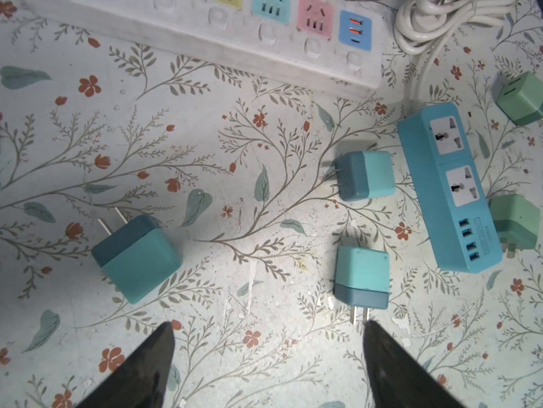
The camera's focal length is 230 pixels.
If the blue power strip at <449, 197> stays put, which way does the white power strip at <224, 35> go to reach it, right or left?

right

Which vertical direction in the frame gets the white power strip at <224, 35> over to the blue power strip at <449, 197>?

down

Looking at this image, if the gripper moves 80 mm forward, will the fingertips stop short of the blue power strip at <449, 197>?

yes

Will moving the gripper forward by 120 mm undershoot the white power strip at <224, 35> at the fingertips?

yes

